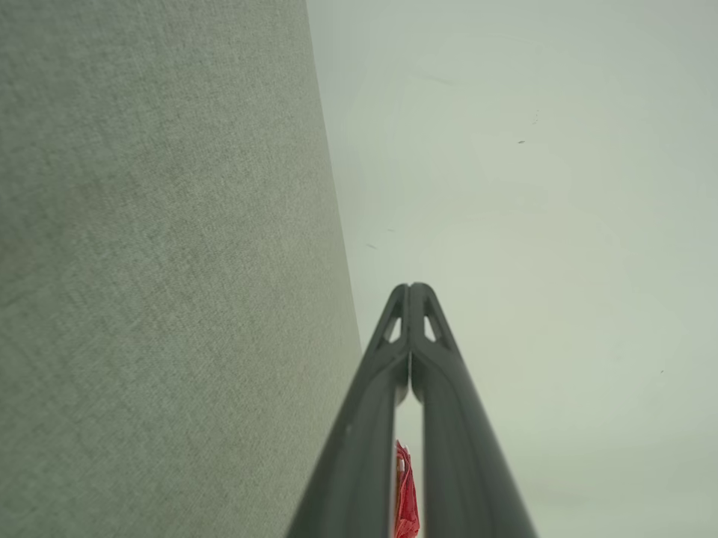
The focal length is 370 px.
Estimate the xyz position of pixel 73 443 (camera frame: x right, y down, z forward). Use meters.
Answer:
(-0.110, 0.067, 0.144)

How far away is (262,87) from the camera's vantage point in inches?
11.59

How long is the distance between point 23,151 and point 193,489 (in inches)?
7.07

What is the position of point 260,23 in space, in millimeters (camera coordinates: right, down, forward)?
(-77, -194, 298)

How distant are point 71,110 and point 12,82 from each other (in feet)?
0.07

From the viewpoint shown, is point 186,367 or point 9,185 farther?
point 186,367

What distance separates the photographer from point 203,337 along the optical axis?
213mm

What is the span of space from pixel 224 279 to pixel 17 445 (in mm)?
124

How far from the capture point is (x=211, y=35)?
0.23m

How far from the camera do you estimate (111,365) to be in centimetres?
16.0

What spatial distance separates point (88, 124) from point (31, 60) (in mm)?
26

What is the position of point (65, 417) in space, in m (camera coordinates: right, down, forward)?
(-0.110, 0.056, 0.141)

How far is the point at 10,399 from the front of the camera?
0.12 meters

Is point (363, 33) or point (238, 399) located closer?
point (238, 399)

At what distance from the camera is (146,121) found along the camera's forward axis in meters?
0.18

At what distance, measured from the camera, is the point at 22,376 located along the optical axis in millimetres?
129

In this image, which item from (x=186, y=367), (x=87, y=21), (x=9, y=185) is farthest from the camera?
(x=186, y=367)

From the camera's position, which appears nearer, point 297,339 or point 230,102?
point 230,102

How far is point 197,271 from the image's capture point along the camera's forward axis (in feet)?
0.69

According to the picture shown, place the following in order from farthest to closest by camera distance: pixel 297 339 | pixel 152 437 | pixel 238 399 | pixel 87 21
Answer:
pixel 297 339, pixel 238 399, pixel 152 437, pixel 87 21

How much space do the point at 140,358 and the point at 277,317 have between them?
0.431 feet

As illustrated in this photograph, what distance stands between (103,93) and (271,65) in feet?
0.62

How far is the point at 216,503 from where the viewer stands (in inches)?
8.77
